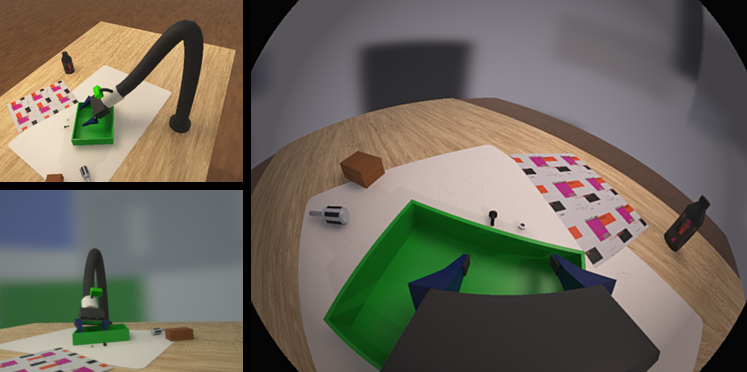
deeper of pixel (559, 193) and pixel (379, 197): pixel (559, 193)
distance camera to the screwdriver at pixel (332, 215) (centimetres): 14.8
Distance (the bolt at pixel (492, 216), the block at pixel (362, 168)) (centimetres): 22.6
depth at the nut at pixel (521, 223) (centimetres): 22.6
